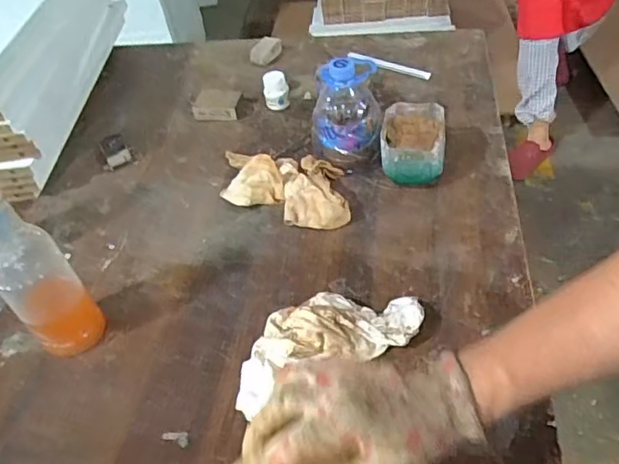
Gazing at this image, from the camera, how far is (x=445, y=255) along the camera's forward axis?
1.961 ft

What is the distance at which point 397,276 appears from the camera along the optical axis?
1.926 ft

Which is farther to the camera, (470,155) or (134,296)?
(470,155)

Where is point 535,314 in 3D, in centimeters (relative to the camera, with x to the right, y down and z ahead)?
(15.1, 5.5, 35.7)

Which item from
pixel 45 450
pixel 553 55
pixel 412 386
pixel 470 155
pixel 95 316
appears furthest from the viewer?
pixel 553 55

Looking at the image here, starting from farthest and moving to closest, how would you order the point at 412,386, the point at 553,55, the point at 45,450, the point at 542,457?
1. the point at 553,55
2. the point at 45,450
3. the point at 542,457
4. the point at 412,386

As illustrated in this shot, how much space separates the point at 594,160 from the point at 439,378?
1.63 m

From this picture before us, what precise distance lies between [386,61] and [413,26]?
1.08m

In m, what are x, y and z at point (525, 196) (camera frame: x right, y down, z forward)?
(0.659, -0.107, 1.633)

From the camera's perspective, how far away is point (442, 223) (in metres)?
0.63

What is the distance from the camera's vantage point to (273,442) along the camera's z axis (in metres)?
0.34

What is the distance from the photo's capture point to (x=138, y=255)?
0.67m

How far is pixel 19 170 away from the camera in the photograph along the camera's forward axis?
0.74m

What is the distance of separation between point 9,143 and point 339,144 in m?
0.40

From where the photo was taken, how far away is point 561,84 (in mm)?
1948

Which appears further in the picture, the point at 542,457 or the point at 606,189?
the point at 606,189

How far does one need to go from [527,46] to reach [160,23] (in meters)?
1.21

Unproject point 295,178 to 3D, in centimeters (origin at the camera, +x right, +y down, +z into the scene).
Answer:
(-1.7, -6.7, 69.3)

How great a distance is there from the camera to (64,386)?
55.2 cm

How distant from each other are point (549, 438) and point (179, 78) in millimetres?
781

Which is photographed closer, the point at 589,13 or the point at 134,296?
the point at 134,296

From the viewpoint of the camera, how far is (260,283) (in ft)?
1.99

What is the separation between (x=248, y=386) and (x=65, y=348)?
19.6cm
